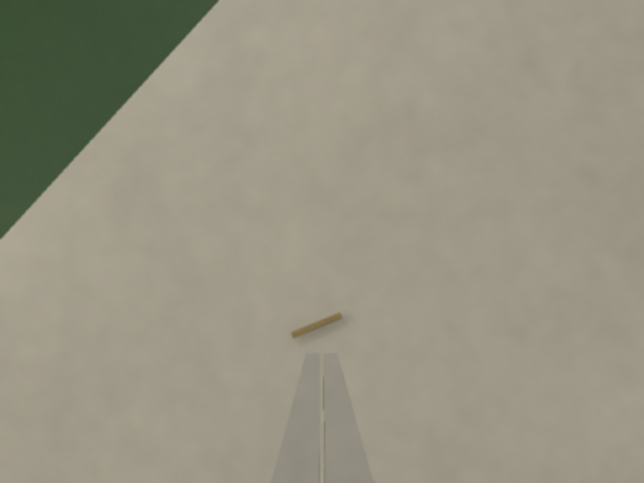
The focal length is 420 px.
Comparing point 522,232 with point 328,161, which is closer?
point 522,232

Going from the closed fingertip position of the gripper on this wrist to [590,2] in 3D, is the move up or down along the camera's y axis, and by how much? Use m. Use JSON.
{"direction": "up", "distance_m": 0.224}

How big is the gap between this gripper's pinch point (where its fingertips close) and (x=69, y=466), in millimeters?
333

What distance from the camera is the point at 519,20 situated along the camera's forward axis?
0.355m

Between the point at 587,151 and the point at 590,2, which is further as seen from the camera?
the point at 590,2

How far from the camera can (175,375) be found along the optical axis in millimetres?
323

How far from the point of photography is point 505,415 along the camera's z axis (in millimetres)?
288

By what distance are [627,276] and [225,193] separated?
307 mm

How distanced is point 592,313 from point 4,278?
46.5cm

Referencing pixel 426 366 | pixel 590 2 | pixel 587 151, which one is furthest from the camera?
pixel 590 2

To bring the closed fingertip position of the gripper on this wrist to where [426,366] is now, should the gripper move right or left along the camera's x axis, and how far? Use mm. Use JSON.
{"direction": "right", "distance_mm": 74}

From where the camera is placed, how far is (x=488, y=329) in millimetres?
302

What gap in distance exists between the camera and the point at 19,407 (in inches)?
13.10

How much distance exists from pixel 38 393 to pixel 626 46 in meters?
0.542

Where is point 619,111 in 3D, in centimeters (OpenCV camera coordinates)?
(23.0, -10.1, 32.7)

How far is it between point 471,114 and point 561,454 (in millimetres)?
254

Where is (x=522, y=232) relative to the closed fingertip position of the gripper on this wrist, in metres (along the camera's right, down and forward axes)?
(0.149, -0.032, 0.231)

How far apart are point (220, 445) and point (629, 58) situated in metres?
0.432

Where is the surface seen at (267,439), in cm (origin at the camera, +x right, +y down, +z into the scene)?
(-3.9, 14.2, 30.4)

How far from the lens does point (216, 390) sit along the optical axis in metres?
0.316

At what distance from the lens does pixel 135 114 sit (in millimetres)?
382

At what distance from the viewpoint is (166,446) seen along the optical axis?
31.2 cm

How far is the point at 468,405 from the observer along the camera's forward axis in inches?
11.51

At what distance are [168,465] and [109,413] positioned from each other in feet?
0.202

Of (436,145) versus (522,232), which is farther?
(436,145)

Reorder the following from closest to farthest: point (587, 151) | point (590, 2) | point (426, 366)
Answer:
point (426, 366)
point (587, 151)
point (590, 2)

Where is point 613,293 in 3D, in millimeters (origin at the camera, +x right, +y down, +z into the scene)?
(205, 36, 297)
